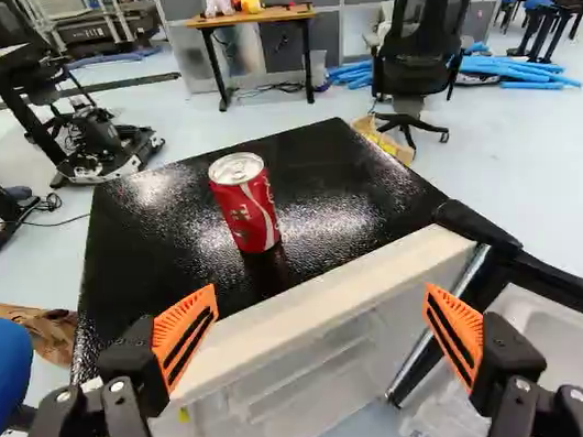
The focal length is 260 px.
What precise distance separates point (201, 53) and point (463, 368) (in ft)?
11.21

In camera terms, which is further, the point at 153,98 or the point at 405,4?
the point at 153,98

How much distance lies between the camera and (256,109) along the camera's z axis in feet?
8.72

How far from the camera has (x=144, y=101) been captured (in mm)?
3091

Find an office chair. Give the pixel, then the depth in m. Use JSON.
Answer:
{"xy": [429, 41], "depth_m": 1.483}

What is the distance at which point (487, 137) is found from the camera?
190.2 centimetres

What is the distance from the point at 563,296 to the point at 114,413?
1.287 feet

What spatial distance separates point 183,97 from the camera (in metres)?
3.09

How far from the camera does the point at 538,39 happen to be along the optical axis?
8.486 ft

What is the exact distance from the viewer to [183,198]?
42.4cm

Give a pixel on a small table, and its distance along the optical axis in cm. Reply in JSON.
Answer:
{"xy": [274, 15], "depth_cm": 213.8}

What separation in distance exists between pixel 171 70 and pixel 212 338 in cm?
443.0

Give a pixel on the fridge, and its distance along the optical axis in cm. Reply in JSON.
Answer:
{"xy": [339, 173], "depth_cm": 42.1}

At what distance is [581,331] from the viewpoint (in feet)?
0.81

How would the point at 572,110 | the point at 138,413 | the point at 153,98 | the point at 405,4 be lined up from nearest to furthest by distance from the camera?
the point at 138,413, the point at 405,4, the point at 572,110, the point at 153,98

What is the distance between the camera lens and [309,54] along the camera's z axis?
2418 mm

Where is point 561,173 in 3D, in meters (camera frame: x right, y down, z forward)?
(1.732, -0.294, 1.522)

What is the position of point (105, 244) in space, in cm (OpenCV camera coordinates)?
(-24.6, 3.6, 37.2)

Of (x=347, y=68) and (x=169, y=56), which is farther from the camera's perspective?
(x=169, y=56)

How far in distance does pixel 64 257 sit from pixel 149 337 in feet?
5.80
